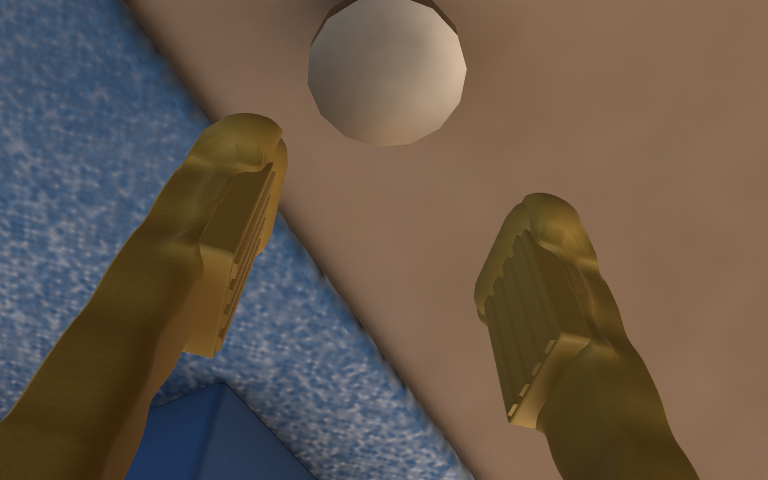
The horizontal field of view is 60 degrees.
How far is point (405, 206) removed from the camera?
264 millimetres

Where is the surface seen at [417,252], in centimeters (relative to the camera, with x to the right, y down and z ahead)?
(1.4, 0.5, 27.6)

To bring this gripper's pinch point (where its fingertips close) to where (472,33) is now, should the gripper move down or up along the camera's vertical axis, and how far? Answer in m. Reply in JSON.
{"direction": "up", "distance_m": 0.066}

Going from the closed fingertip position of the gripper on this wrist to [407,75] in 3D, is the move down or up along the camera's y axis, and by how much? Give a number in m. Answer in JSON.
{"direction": "up", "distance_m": 0.041}

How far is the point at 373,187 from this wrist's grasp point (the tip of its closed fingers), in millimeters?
125

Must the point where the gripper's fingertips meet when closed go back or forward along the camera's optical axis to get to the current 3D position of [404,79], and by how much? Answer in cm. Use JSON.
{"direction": "forward", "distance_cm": 4.6}

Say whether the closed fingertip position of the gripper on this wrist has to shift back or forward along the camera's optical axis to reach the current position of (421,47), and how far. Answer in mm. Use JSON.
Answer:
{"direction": "forward", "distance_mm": 42}

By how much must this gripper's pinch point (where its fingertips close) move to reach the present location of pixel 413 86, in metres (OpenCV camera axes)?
(0.007, -0.038, 0.047)

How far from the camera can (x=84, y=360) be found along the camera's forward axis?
75mm

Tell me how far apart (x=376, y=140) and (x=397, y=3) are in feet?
0.131

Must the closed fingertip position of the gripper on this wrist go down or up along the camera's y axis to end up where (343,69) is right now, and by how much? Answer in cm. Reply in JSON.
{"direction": "up", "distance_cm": 4.3}

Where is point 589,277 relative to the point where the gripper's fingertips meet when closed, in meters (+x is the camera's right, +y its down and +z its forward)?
(0.037, 0.010, -0.014)

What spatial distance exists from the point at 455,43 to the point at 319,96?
4.0 centimetres

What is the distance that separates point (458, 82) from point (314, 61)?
0.040m

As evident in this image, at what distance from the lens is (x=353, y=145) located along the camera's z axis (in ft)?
0.819

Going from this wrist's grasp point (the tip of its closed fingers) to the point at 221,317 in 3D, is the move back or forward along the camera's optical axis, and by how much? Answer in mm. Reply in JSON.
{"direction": "back", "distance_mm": 33}

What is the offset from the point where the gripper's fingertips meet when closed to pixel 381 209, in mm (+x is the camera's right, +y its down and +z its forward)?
(-2, -8, 129)

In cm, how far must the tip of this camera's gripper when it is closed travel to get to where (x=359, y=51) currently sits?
6.3

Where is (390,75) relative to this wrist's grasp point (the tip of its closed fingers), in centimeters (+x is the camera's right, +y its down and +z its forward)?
(0.1, -4.1, 4.5)

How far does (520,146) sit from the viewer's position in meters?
0.248
